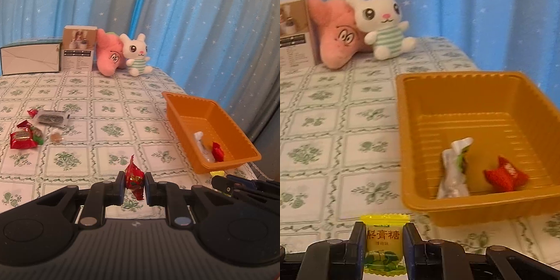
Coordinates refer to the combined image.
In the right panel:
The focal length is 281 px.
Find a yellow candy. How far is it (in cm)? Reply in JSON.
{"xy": [384, 243], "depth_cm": 13.2}
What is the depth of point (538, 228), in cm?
26.0
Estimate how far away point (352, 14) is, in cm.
62.2
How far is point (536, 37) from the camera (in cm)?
73.9
